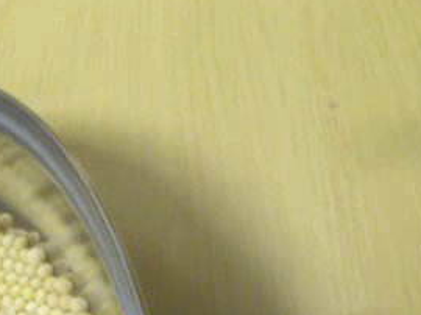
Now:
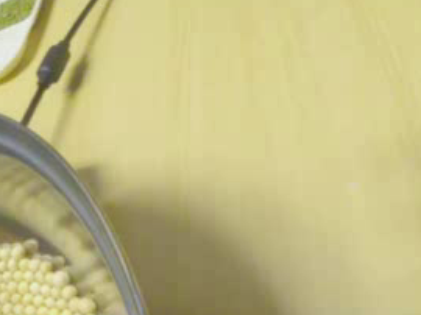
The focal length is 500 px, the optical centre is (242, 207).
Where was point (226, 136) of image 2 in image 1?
out of view
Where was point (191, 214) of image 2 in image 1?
out of view
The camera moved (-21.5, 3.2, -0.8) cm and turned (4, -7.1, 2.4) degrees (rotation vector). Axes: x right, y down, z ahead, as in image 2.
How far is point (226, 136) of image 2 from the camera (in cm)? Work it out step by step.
Same point in image 1: out of view, so can't triangulate
Depth by eye: about 30.1 cm
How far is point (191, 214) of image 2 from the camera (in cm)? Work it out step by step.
Same point in image 1: out of view, so can't triangulate
Depth by eye: about 28.1 cm
